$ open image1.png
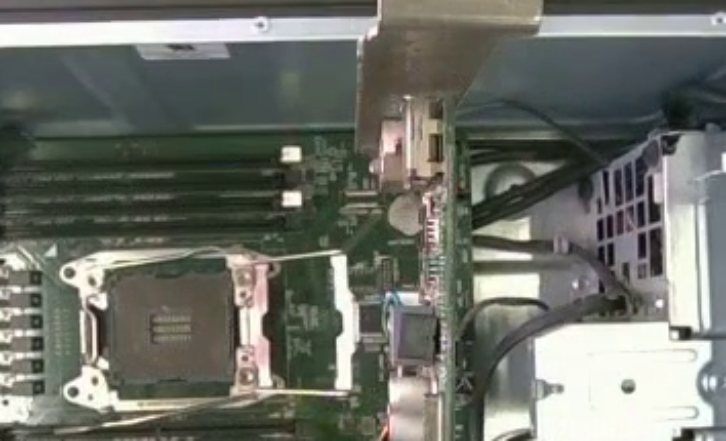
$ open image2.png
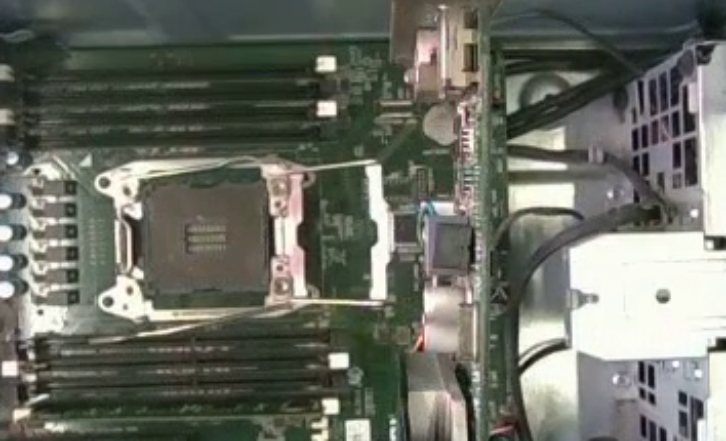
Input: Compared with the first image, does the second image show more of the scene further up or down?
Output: down
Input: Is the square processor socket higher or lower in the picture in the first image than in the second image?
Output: lower
